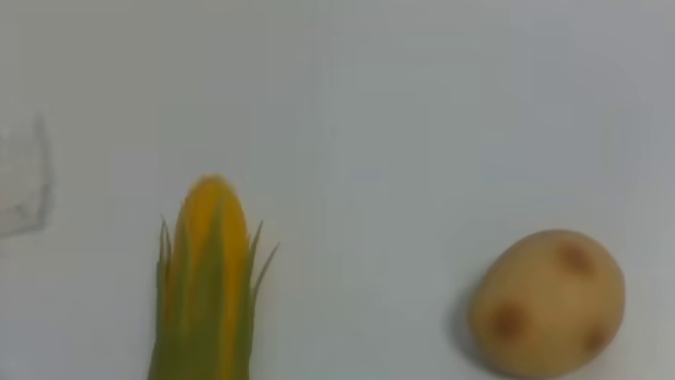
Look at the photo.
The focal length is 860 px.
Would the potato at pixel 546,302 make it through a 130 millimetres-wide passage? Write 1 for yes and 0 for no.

1

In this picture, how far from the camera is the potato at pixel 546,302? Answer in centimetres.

38.7 centimetres

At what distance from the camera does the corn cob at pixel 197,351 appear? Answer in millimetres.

402 millimetres

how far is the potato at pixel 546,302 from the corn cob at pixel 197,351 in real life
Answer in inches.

6.3 inches

